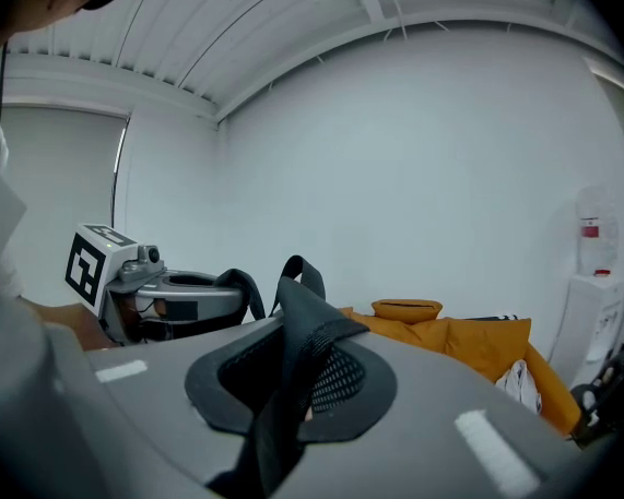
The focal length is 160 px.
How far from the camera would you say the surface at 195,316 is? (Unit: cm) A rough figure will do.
13cm.
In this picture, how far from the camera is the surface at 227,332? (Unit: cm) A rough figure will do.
Depth: 8cm.
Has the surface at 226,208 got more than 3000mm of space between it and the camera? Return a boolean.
False
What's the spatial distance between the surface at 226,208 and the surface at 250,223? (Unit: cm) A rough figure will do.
Best guess: 43cm.
